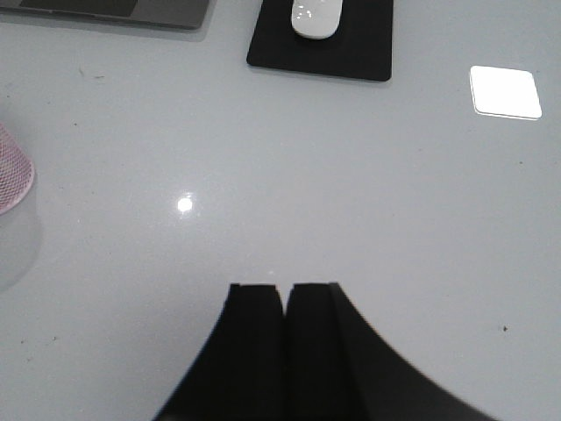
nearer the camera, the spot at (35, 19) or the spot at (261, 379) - The spot at (261, 379).
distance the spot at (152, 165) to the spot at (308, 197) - 0.152 meters.
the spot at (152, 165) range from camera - 0.415 meters.
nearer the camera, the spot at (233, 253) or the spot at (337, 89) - The spot at (233, 253).
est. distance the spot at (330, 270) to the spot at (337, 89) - 0.214 meters.
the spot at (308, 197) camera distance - 0.399 meters.
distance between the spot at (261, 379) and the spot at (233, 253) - 0.291 meters.
